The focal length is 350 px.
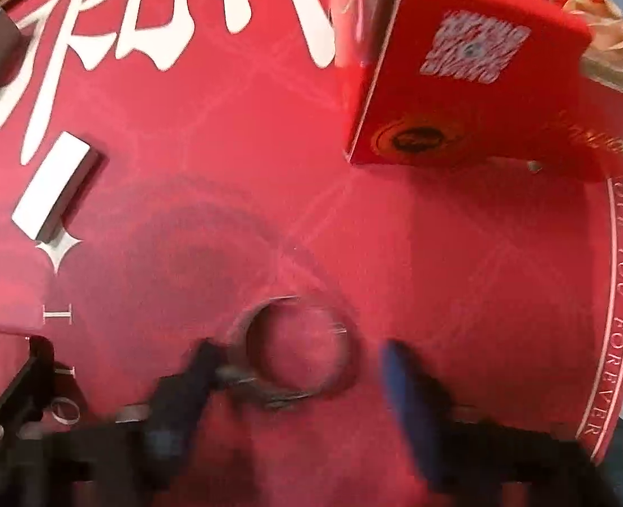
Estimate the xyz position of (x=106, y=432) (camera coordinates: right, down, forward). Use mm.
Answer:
(-48, 42, 64)

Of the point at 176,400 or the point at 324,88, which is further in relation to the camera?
the point at 324,88

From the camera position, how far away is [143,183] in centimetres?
13.4

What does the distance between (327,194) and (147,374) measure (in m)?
0.10

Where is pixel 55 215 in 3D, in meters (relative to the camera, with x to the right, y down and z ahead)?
(-0.114, -0.017, 0.125)

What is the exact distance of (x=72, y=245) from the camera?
128 mm

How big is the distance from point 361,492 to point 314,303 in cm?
7.8

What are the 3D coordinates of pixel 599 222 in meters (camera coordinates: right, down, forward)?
(0.155, -0.017, 0.140)

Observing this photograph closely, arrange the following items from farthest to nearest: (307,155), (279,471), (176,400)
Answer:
(307,155)
(279,471)
(176,400)

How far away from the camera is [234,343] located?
0.403 ft

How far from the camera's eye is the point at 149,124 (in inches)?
5.51

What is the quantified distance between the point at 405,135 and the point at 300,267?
0.201 feet

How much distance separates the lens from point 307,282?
0.13 m

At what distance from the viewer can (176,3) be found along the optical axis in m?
0.16

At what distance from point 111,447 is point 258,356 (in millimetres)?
68

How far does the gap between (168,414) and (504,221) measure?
145 millimetres

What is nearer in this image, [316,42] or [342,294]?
[342,294]

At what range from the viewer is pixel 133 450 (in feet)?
0.20

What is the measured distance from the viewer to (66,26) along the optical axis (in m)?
0.16

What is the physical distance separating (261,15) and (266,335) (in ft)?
0.53

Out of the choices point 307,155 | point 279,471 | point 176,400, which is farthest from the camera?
point 307,155

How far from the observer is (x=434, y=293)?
0.13 m

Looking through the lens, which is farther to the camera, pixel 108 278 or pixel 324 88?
pixel 324 88
